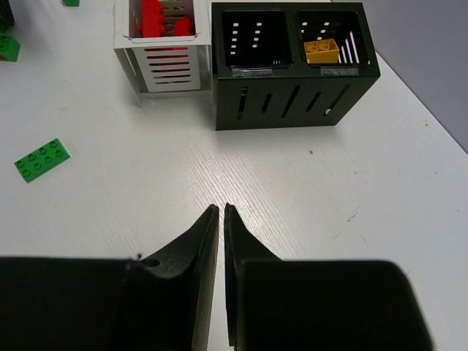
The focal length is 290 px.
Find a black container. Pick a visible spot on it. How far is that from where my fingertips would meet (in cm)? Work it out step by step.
Where the fingertips would meet: pixel (222, 211), depth ≈ 14.9 cm
Black container: pixel (267, 85), depth ≈ 32.7 cm
Ahead = object depth - fingertip depth = 32.7 - 14.9 = 17.8 cm
Right of the fingertips ≈ 4.4 cm
Down from the fingertips ≈ -12.4 cm
Distance = sqrt(ahead^2 + right^2 + down^2) = sqrt(17.8^2 + 4.4^2 + (-12.4)^2) = 22.1 cm
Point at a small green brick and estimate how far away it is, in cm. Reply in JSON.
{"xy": [53, 153], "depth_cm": 39.3}
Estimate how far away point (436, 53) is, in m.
0.418
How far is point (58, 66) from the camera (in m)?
0.442
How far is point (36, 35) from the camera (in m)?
0.454
